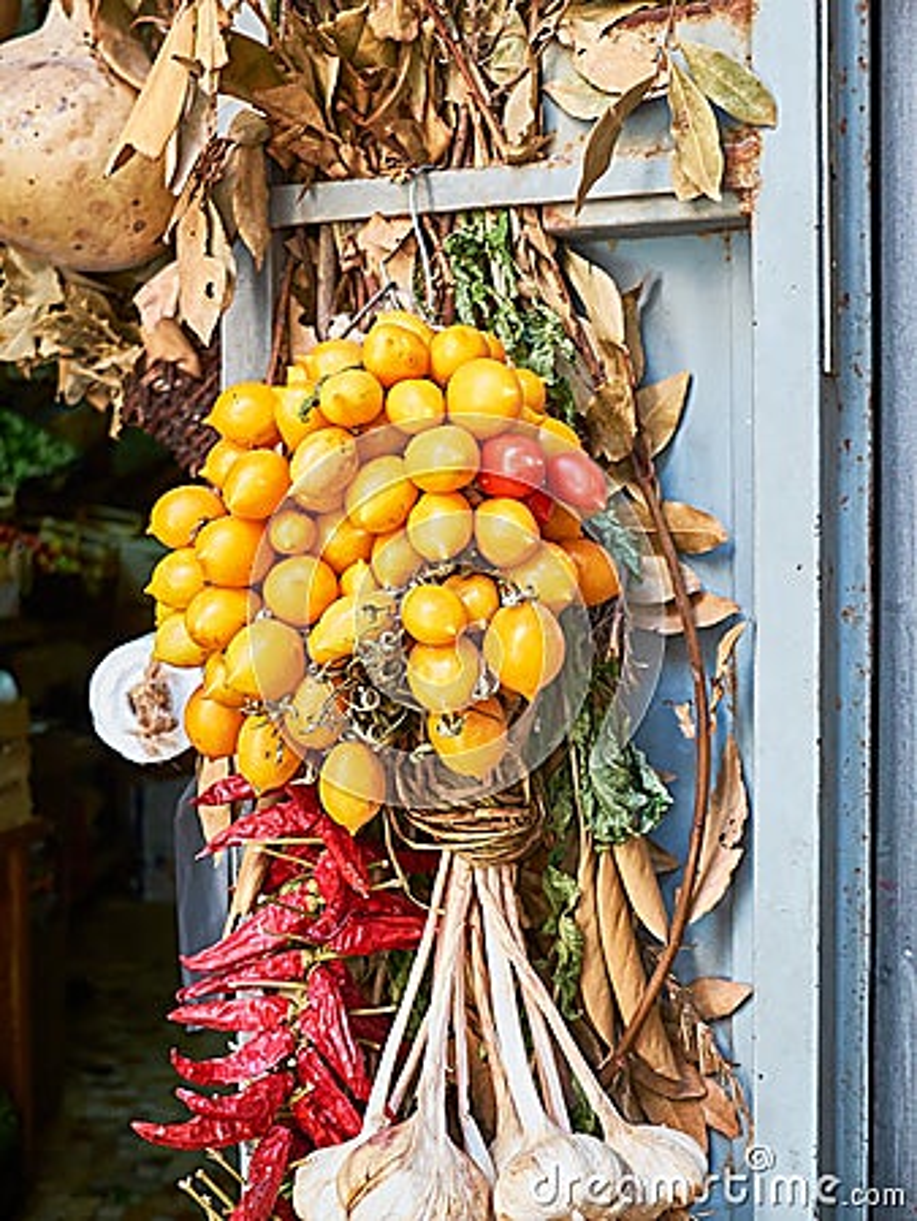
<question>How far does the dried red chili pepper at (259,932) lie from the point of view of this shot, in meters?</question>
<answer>1.33 metres</answer>
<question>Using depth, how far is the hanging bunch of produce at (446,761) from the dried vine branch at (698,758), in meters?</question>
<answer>0.15 metres</answer>
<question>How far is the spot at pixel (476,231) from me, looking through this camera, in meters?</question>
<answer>1.31 metres</answer>
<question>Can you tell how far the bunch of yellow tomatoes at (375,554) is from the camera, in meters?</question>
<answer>1.19 metres</answer>
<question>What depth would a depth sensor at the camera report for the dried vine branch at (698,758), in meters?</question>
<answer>1.30 metres</answer>
